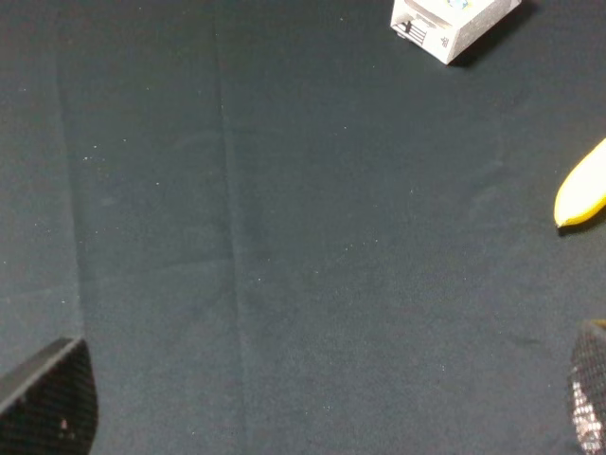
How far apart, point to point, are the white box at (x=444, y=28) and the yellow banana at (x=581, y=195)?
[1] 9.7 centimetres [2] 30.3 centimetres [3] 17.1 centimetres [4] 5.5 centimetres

[3]

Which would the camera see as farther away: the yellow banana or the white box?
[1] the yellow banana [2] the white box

[2]

